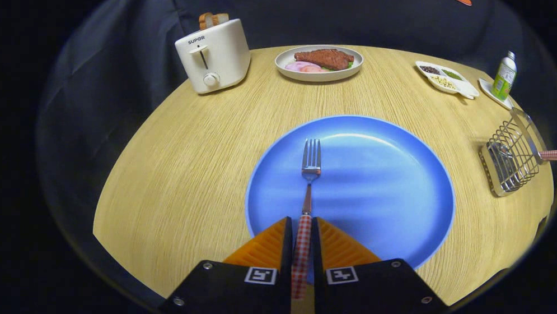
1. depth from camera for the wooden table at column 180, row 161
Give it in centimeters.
25.2
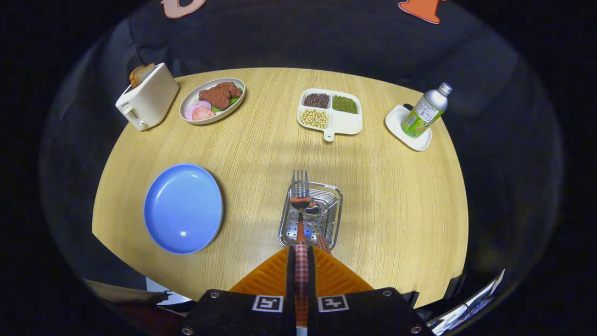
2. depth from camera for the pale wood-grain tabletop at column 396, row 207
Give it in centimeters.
30.1
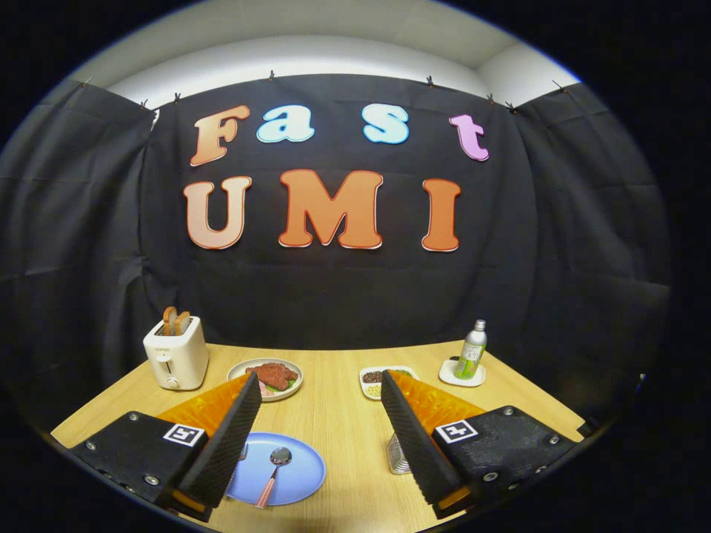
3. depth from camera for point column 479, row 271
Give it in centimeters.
85.4
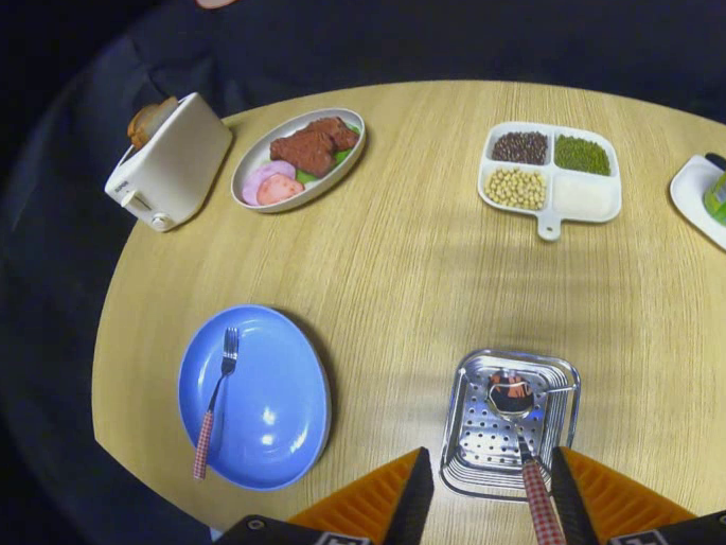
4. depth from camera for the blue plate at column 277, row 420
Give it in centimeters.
29.9
